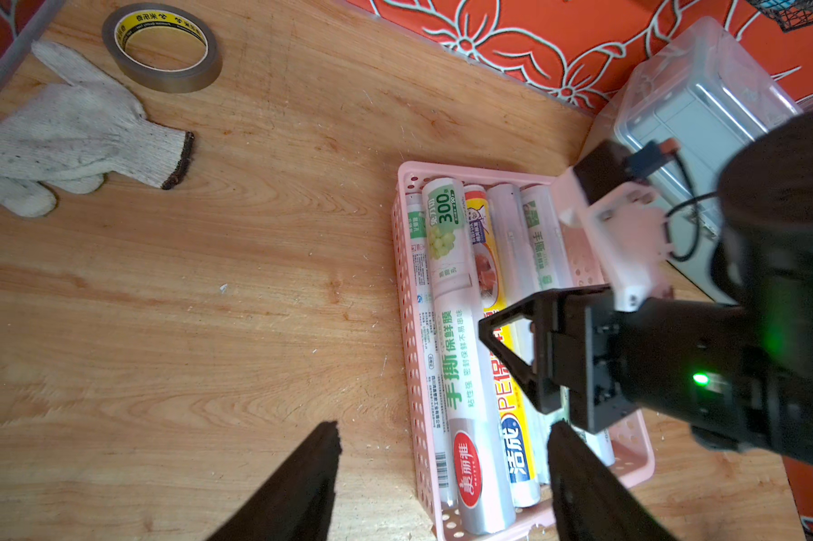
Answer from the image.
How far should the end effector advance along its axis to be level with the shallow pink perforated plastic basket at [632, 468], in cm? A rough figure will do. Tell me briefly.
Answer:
I'd say 13 centimetres.
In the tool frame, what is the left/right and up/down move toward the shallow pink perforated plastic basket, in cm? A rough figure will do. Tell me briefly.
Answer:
The offset is 21 centimetres right and 24 centimetres down.
